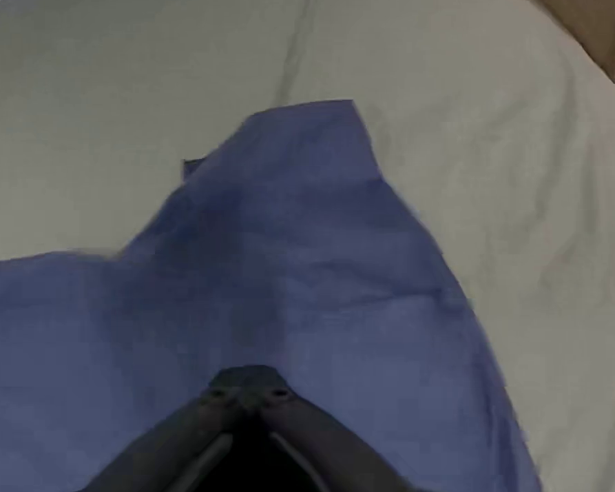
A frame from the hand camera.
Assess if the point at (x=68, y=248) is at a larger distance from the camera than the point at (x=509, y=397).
yep
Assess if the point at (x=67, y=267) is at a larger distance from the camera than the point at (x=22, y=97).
nope
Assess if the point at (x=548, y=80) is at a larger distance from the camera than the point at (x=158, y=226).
yep
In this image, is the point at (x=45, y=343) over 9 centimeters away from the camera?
yep
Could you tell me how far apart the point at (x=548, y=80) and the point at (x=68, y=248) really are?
47.4 centimeters
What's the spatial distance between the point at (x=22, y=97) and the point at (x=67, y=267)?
29.4 centimeters
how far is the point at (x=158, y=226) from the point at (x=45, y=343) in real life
11.7 centimeters
